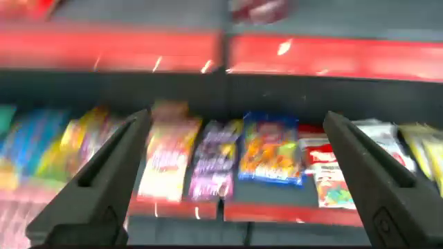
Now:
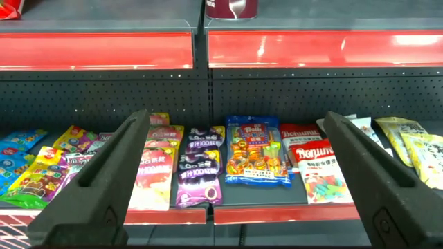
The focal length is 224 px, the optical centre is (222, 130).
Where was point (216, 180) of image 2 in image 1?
[228, 176]
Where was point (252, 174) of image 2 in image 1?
[264, 173]
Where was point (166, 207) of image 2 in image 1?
[178, 200]
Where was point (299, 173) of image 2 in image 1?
[312, 175]
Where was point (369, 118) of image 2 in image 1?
[389, 125]
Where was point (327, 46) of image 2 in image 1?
[351, 55]
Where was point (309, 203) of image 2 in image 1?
[320, 206]
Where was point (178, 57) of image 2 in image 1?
[200, 60]
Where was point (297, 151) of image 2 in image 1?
[311, 153]
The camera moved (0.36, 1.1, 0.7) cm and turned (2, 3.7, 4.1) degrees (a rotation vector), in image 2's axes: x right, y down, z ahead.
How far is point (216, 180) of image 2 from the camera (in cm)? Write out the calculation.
In image 1: (228, 176)
Lens distortion: small
Corrected for the turn = (228, 176) rotated by (-2, -3.7, -4.1) degrees = (217, 184)
Parallax in y = 184 - 180 = 4 px, too small to triangulate
Depth ≈ 56.4 cm
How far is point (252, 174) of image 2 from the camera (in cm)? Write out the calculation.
In image 1: (264, 173)
Lens distortion: small
Corrected for the turn = (264, 173) rotated by (-2, -3.7, -4.1) degrees = (253, 178)
Parallax in y = 178 - 174 = 4 px, too small to triangulate
Depth ≈ 55.7 cm
